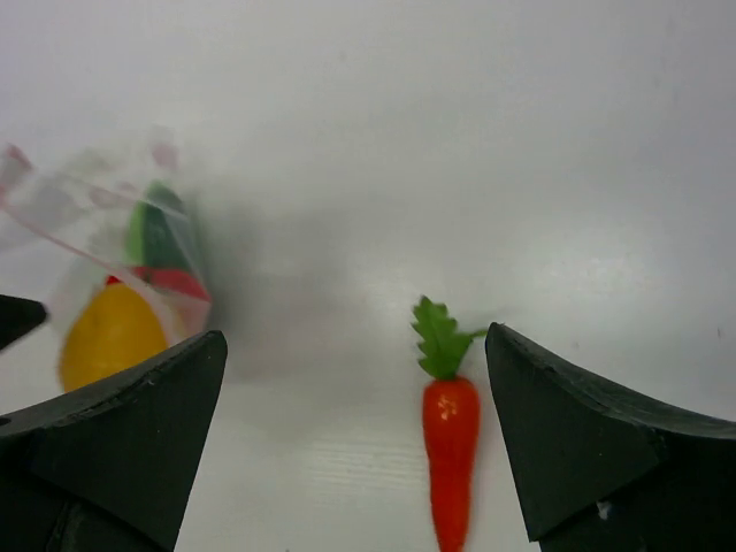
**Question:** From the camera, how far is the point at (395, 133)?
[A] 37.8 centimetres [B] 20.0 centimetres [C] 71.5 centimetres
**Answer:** A

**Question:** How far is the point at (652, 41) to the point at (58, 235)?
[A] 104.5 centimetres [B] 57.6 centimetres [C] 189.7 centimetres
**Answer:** B

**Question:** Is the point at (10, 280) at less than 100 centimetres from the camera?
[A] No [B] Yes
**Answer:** B

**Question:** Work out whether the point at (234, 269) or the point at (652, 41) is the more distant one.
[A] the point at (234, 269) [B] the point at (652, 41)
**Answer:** A

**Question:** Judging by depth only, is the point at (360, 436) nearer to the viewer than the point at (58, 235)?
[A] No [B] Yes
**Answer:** B

